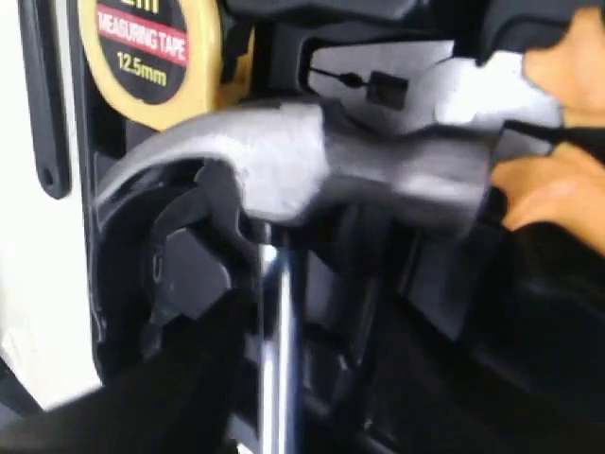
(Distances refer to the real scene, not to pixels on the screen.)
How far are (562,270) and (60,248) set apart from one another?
271mm

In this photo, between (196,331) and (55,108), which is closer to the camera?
(196,331)

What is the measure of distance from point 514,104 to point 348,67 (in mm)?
40

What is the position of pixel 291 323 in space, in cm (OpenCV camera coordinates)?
(-0.3, 3.0, 12.3)

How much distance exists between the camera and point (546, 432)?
0.061 m

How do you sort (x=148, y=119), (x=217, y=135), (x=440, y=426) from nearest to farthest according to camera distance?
(x=440, y=426)
(x=217, y=135)
(x=148, y=119)

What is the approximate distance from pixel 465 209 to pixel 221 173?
0.309ft

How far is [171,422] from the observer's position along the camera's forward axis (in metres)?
0.060

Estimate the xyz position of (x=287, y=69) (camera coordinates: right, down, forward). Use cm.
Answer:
(-0.4, -3.8, 12.8)

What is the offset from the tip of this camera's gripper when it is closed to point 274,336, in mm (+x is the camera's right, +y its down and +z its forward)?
(-9, 0, 4)

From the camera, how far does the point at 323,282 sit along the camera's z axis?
5.63 inches

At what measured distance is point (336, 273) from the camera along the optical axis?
0.137m

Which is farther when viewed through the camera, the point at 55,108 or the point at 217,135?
the point at 55,108

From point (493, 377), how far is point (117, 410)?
0.195 feet

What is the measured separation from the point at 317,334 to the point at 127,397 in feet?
0.284

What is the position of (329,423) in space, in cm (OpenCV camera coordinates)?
(0.9, 7.0, 15.4)

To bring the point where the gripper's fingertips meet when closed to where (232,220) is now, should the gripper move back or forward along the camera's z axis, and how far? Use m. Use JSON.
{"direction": "forward", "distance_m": 0.046}

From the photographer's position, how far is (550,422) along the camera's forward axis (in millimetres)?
64

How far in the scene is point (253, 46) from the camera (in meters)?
0.133

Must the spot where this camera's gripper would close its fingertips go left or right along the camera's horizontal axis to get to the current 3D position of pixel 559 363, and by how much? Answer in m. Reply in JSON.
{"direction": "right", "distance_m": 0.055}

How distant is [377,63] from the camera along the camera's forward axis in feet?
0.363

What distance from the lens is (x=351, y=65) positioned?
11.5 centimetres

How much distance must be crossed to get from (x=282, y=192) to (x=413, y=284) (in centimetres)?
5.5

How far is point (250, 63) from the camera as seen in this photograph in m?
0.135

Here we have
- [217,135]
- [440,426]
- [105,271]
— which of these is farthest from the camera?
[105,271]

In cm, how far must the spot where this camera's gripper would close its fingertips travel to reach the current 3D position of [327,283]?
2.6
